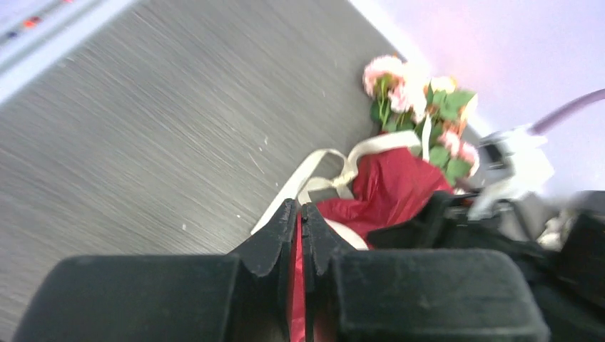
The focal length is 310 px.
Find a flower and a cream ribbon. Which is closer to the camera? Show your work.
Flower: at (469, 154), depth ≈ 59.1 cm
Cream ribbon: at (303, 184), depth ≈ 46.5 cm
Compare the depths: 46.5 < 59.1
Closer: cream ribbon
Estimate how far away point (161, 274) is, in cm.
3.3
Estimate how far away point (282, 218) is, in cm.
11.9
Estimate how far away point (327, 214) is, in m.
0.446
